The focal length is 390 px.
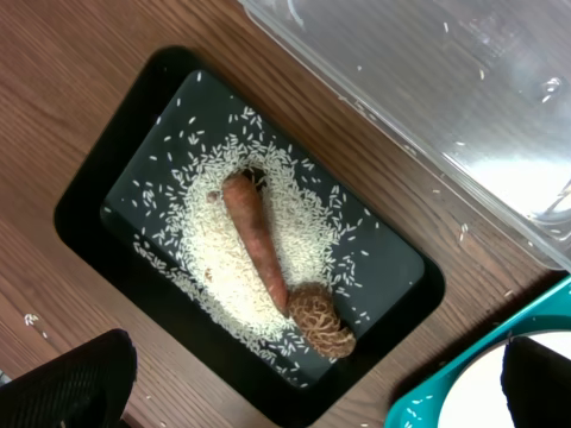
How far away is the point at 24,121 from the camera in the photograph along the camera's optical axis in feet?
1.179

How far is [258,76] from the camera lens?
304mm

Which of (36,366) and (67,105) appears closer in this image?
(67,105)

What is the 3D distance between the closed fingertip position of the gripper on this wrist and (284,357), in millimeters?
265

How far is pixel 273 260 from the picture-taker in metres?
0.312

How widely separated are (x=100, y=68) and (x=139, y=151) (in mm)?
74

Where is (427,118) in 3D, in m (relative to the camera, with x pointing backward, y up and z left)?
(-0.277, 0.071, -0.105)

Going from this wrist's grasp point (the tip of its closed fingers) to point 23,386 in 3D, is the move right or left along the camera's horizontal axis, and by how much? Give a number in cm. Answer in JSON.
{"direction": "left", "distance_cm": 5.1}

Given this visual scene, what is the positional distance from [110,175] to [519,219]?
0.335 meters

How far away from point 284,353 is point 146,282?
0.452 ft

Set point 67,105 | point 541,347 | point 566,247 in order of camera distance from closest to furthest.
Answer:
point 541,347 < point 566,247 < point 67,105

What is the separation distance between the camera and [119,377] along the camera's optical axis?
93mm

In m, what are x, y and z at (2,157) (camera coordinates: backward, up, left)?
(-0.372, 0.051, 0.255)

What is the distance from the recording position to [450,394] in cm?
31.2

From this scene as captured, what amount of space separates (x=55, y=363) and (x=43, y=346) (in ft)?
1.315

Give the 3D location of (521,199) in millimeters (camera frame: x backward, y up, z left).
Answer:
(-272, 11, -175)

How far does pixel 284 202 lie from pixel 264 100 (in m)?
0.082

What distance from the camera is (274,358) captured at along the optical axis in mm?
346

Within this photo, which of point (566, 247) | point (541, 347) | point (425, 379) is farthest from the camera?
point (425, 379)

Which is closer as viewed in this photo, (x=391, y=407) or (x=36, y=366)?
(x=391, y=407)

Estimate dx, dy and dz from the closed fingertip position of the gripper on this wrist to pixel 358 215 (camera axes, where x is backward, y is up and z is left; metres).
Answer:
(-0.210, 0.033, -0.051)

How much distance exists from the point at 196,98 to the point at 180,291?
168mm

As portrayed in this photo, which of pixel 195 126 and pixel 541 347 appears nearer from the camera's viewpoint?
pixel 541 347

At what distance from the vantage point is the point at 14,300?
15.92 inches

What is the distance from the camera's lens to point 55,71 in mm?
342

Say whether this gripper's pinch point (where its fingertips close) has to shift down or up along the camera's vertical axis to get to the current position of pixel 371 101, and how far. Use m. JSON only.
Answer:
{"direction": "up", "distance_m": 0.118}

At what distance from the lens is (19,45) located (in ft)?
1.135
